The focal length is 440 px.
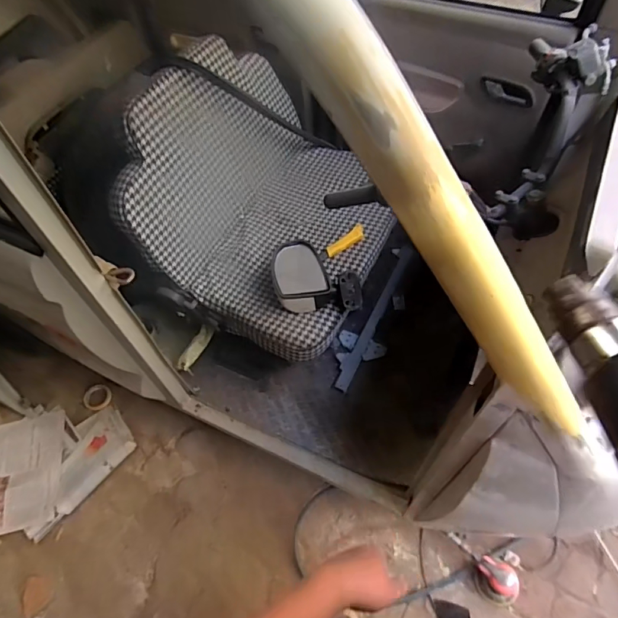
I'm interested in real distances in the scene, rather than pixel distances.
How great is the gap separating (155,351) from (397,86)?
0.966 m

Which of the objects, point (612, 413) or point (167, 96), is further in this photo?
point (167, 96)

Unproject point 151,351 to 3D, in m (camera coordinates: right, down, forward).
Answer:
(-0.386, 0.105, 1.085)

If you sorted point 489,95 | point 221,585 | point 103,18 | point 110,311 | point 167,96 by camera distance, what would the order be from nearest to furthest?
point 110,311 < point 167,96 < point 489,95 < point 221,585 < point 103,18

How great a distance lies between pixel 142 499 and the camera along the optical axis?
144.3 cm

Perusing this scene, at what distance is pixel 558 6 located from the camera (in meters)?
1.042

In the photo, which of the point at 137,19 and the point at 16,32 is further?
the point at 137,19

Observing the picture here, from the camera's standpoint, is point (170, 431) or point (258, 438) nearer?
point (258, 438)

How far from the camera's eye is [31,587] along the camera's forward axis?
130.5 cm

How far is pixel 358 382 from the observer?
1.296 m

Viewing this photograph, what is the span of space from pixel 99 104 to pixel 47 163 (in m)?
0.249

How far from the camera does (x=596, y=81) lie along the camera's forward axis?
814mm

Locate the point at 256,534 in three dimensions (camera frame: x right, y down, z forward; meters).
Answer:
(-0.163, 0.701, 1.372)

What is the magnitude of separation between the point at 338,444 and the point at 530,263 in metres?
0.680

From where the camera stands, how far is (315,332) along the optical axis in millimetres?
1038

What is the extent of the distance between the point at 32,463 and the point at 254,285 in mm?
1037

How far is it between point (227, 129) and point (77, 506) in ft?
4.132

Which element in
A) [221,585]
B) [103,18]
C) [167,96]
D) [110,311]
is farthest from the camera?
[103,18]

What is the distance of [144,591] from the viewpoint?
130.2 cm

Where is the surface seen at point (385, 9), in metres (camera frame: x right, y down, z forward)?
(0.191, -0.745, 1.099)

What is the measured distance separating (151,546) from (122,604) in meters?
0.157

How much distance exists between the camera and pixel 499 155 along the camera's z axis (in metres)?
1.261

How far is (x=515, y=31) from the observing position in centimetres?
102.6
